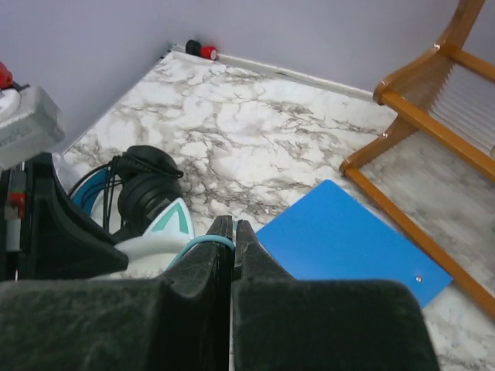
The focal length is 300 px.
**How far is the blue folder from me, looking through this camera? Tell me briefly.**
46.0 cm, roughly.

